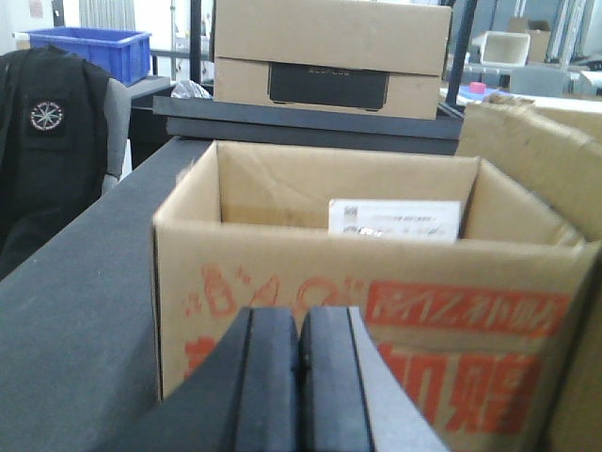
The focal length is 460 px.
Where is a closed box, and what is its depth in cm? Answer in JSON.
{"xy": [329, 56], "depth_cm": 91.5}
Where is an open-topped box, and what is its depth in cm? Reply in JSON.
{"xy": [376, 312], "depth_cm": 21.4}
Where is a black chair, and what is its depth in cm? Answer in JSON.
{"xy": [56, 141], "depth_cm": 107.1}
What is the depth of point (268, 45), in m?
0.92
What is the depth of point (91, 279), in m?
0.46
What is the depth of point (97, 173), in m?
1.13
